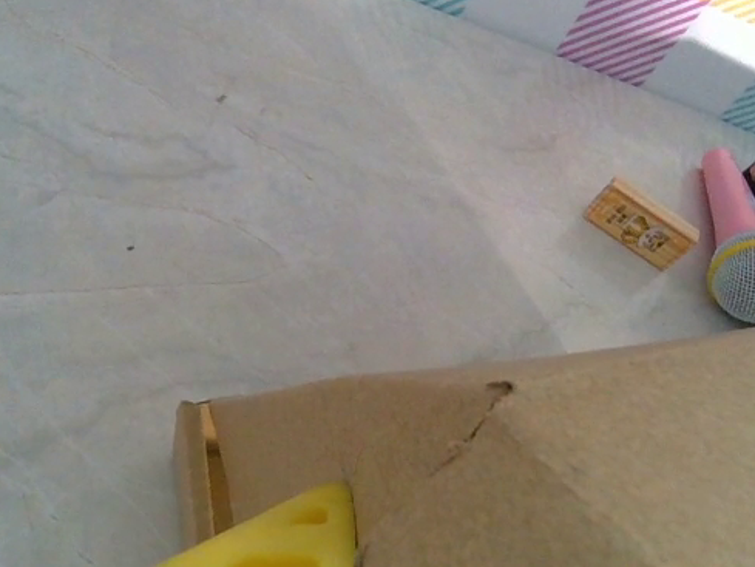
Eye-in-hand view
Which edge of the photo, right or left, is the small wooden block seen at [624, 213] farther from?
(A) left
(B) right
A
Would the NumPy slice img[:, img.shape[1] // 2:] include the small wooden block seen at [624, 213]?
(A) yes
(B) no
A
